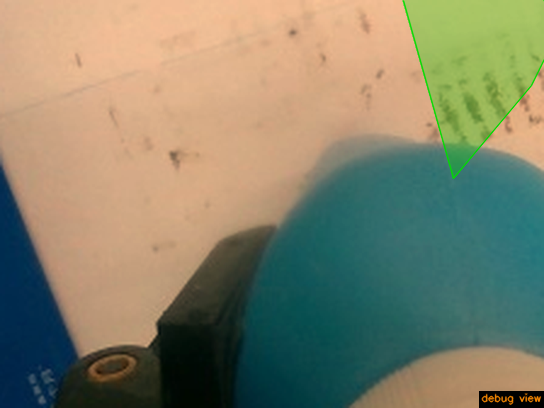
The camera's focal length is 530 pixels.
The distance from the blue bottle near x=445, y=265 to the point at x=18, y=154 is 23 cm.
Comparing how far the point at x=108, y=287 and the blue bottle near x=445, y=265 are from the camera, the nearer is the blue bottle near x=445, y=265.
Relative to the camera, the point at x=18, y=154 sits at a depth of 26 cm.
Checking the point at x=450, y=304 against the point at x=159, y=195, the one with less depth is the point at x=450, y=304.
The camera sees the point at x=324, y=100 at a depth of 24 cm.
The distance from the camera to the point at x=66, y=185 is 26 cm.
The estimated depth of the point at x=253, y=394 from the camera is 8 cm.
